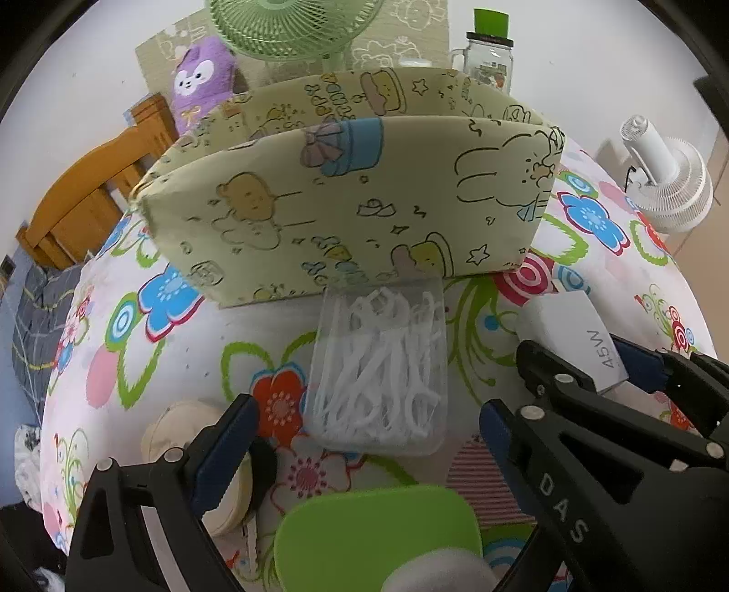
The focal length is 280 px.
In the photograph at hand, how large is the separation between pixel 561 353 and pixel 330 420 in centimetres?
10.4

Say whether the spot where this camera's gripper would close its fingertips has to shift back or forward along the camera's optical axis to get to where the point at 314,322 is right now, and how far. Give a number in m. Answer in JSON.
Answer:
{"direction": "forward", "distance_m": 0.024}

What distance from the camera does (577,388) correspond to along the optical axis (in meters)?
0.068

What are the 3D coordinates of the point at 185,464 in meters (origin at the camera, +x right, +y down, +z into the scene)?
(-0.053, 0.042, 0.061)

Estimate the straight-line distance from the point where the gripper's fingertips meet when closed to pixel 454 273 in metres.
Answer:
0.080

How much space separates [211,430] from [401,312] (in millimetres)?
99

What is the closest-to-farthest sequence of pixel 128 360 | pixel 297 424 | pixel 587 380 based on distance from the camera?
pixel 587 380 < pixel 297 424 < pixel 128 360

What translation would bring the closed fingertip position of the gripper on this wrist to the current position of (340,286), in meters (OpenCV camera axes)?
(-0.015, -0.052, 0.021)

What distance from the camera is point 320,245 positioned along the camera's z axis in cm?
12.3

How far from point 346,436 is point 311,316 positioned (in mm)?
77

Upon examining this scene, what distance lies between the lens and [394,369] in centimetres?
11.9

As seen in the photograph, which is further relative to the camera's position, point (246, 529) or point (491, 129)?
point (246, 529)

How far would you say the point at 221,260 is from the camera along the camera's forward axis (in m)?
0.123

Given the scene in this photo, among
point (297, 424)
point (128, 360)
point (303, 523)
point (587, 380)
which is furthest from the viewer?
point (128, 360)

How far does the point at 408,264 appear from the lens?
0.460 feet

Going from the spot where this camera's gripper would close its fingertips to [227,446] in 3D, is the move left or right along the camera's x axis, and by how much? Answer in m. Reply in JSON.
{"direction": "left", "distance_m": 0.046}

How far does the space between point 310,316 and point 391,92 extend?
7.38 inches

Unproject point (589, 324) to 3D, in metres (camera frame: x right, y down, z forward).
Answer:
(0.112, 0.003, 0.109)

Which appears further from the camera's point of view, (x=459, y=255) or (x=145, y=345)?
(x=145, y=345)

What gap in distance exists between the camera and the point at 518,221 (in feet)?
0.388

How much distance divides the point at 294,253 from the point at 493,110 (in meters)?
0.142

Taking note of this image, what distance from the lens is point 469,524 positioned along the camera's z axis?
0.089 m

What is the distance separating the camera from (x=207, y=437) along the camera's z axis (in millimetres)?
73

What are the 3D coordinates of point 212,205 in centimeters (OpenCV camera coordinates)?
(-6.2, -4.5, 9.2)

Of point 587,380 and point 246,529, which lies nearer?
point 587,380

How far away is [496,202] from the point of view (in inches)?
4.22

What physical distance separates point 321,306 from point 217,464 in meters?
0.104
